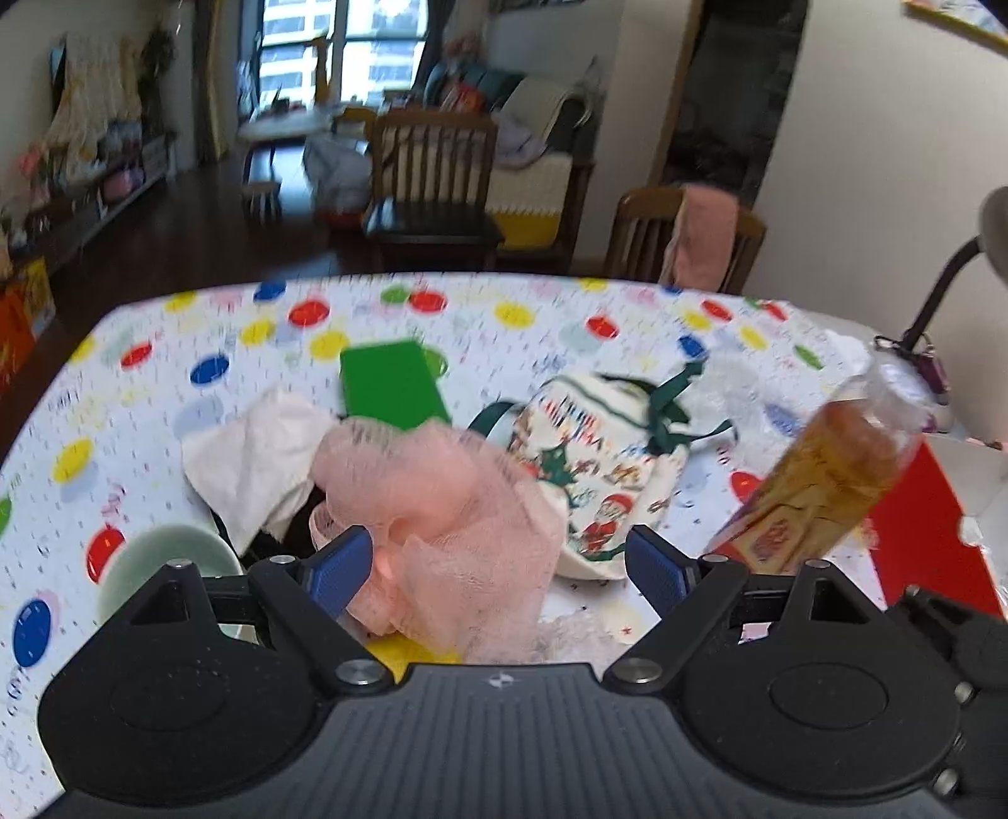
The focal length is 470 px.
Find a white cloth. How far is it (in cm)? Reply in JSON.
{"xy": [253, 460], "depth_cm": 24.7}
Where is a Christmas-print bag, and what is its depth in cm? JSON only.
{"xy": [599, 465], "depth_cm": 33.2}
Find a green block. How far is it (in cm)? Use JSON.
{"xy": [391, 385], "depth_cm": 33.9}
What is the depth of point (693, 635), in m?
0.062
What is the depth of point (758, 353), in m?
0.500
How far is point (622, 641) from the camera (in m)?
0.247
